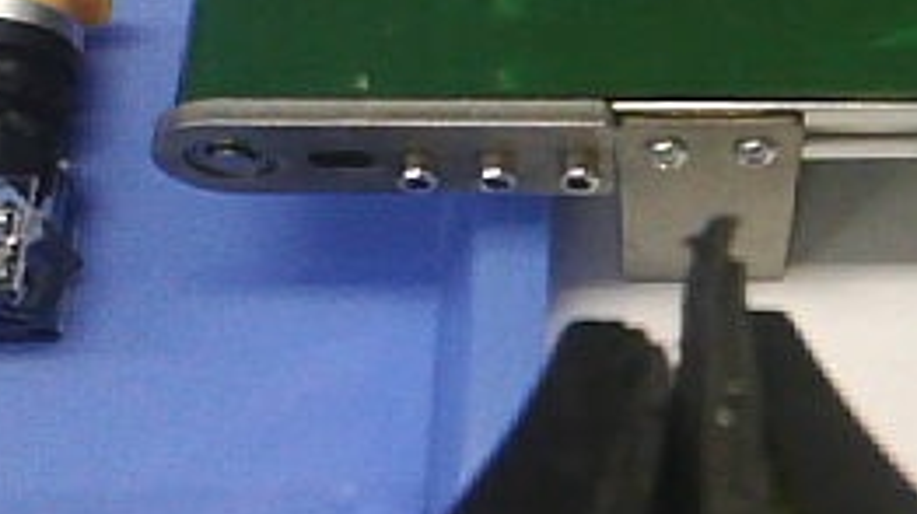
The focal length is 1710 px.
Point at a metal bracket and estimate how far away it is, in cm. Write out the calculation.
Location: (691, 169)
Endpoints: (617, 195), (796, 195)
Span in the image = 796 - 617 = 179 px
True span: about 3.4 cm
Distance = focal length * true span / span in the image = 1710 * 3.4 / 179 = 32.5 cm
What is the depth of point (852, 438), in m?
0.097
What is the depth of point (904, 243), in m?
0.368
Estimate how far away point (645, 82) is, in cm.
30.5
